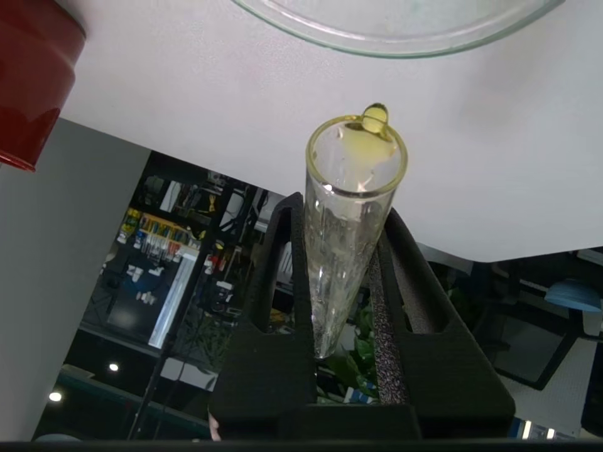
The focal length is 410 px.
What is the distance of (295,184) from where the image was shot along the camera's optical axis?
1.386 ft

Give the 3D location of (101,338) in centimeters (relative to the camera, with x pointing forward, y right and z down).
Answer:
(365.1, -180.9, 102.0)

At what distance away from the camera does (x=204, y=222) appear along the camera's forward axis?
2178 mm

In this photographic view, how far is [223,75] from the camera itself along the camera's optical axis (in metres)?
0.240

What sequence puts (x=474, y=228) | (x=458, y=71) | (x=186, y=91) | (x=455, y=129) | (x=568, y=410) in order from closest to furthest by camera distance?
(x=458, y=71) < (x=455, y=129) < (x=186, y=91) < (x=474, y=228) < (x=568, y=410)

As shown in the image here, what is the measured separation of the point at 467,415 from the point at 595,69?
0.129m

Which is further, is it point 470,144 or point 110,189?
point 110,189

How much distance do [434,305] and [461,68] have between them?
11.0 centimetres

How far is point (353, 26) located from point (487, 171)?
16.3cm

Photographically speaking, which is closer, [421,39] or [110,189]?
[421,39]

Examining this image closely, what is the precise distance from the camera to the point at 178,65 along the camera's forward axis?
0.249 metres

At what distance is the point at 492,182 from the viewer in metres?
0.247

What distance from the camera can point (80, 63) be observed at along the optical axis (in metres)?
0.306

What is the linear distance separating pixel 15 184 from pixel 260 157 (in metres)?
0.395

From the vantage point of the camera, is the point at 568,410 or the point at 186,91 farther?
the point at 568,410

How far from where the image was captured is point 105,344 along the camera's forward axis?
11.956 feet

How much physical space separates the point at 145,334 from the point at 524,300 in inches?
123.51

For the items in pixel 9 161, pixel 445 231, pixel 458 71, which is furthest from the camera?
pixel 445 231

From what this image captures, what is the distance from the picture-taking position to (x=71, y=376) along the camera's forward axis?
3518mm

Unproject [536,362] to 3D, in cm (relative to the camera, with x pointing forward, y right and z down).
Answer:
(210.2, 122.7, 71.2)

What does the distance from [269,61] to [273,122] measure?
7.8 cm

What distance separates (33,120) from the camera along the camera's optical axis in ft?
0.730

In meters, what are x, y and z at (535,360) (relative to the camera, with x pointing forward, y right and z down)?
(2.102, 1.220, 0.702)
